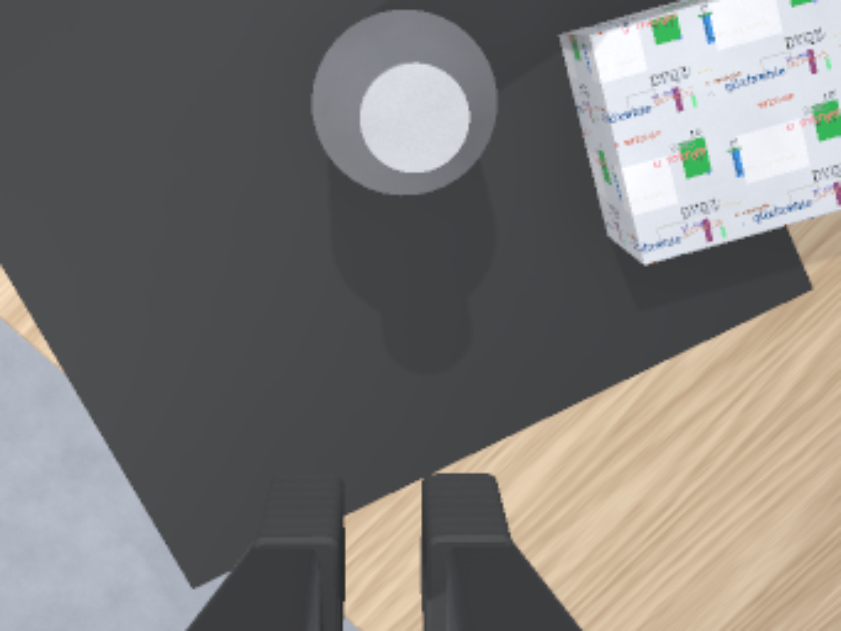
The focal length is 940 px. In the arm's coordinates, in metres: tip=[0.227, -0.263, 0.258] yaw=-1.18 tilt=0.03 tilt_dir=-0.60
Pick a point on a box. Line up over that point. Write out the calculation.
Box: pixel (738, 109)
Spot straight below the gripper: (364, 169)
Offset right in the picture ≈ 0.151 m
Offset up in the picture ≈ 0.032 m
Picture right, in the arm's axes = (cos(yaw), sin(yaw)) = (cos(-1.18), sin(-1.18)) = (0.381, -0.925)
Picture up, in the arm's axes = (-sin(yaw), cos(yaw)) = (0.925, 0.381)
Move = offset right · picture right + offset up · picture up = 0.151 · (0.381, -0.925) + 0.032 · (0.925, 0.381) = (0.087, -0.127) m
Goal = tip + move = (0.227, -0.263) + (0.087, -0.127) = (0.314, -0.390) m
Distance to move = √(0.087² + (-0.127)²) = 0.154 m
Lined up before moving (within 0.02 m)? 0.154 ≥ 0.02, so no
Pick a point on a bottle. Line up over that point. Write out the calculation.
Bottle: pixel (405, 102)
Spot straight below the gripper: (364, 169)
Offset right in the picture ≈ 0.011 m
Offset up in the picture ≈ 0.044 m
Picture right, in the arm's axes = (cos(yaw), sin(yaw)) = (cos(-1.18), sin(-1.18)) = (0.381, -0.925)
Picture up, in the arm's axes = (-sin(yaw), cos(yaw)) = (0.925, 0.381)
Move = offset right · picture right + offset up · picture up = 0.011 · (0.381, -0.925) + 0.044 · (0.925, 0.381) = (0.045, 0.007) m
Goal = tip + move = (0.227, -0.263) + (0.045, 0.007) = (0.272, -0.256) m
Distance to move = √(0.045² + 0.007²) = 0.046 m
Lined up before moving (within 0.02 m)? 0.046 ≥ 0.02, so no
